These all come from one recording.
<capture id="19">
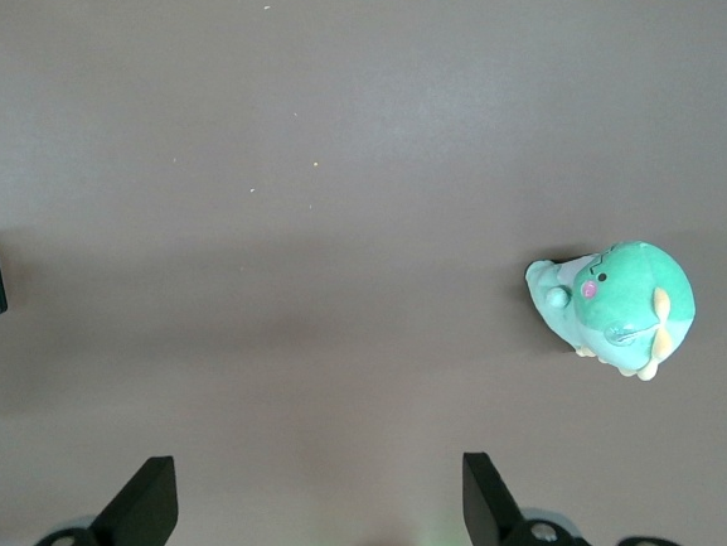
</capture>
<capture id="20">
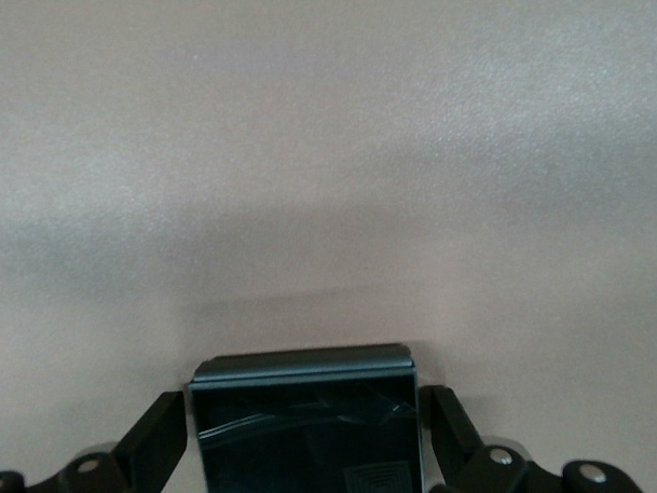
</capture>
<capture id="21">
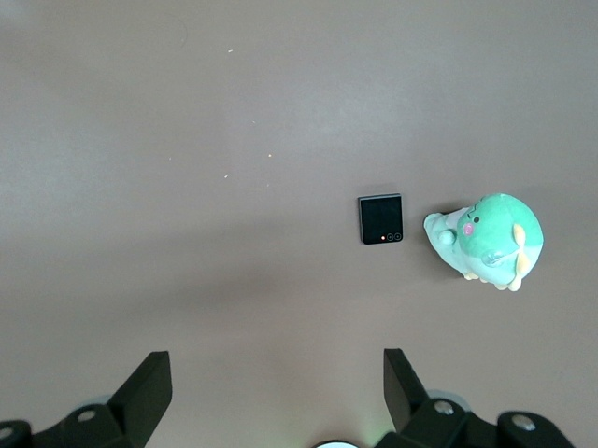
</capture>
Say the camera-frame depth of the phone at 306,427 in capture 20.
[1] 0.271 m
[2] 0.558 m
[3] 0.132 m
3
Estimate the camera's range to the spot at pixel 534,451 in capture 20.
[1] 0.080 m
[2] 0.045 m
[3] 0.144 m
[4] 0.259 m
3
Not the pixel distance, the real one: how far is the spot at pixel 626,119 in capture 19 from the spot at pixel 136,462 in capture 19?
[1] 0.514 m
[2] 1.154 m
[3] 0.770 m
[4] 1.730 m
3
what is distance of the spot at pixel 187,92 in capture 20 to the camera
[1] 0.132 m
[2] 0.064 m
1
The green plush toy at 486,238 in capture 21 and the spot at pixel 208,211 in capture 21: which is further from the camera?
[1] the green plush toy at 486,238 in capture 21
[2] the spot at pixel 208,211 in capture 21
2
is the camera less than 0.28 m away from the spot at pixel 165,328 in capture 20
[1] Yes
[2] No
1
